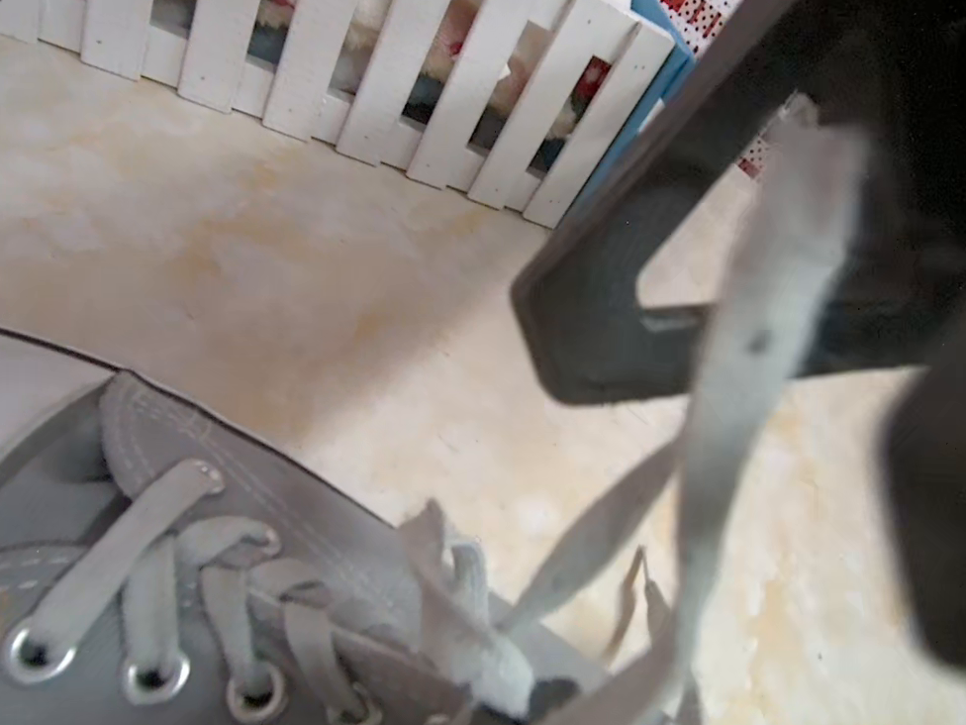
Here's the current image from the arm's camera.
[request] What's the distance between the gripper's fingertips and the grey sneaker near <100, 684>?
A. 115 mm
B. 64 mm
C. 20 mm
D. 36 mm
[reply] B
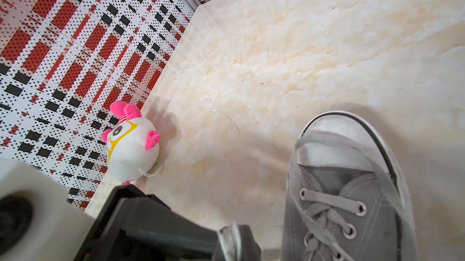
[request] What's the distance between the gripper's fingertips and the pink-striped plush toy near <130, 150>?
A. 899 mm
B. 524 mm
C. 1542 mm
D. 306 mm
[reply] D
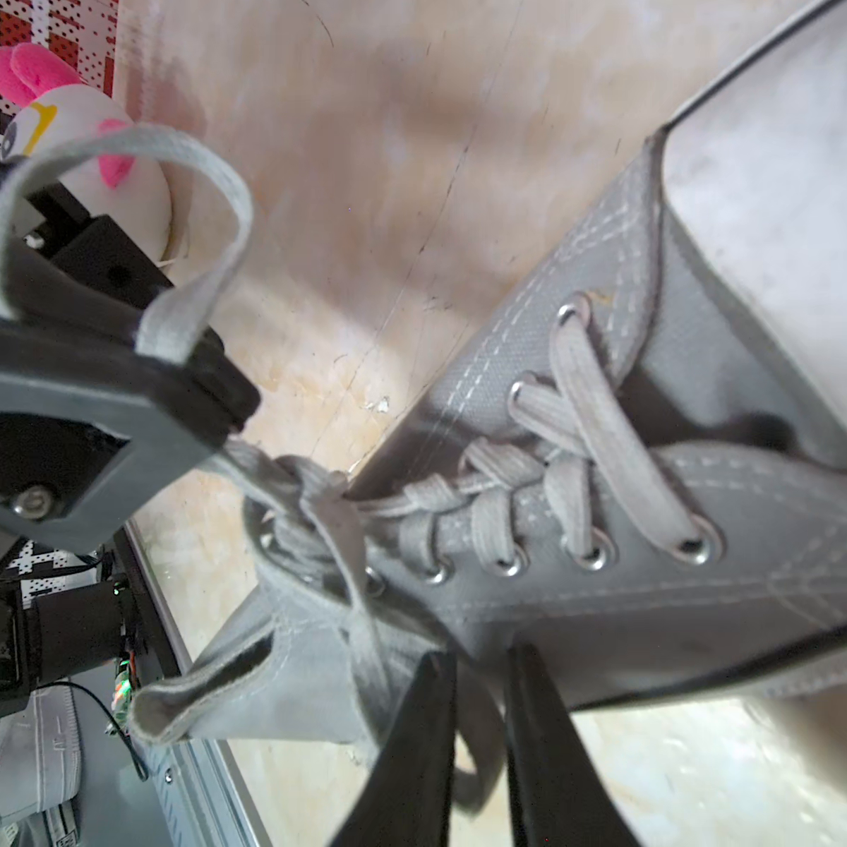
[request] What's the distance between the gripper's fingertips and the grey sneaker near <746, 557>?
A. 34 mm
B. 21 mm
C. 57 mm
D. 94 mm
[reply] C
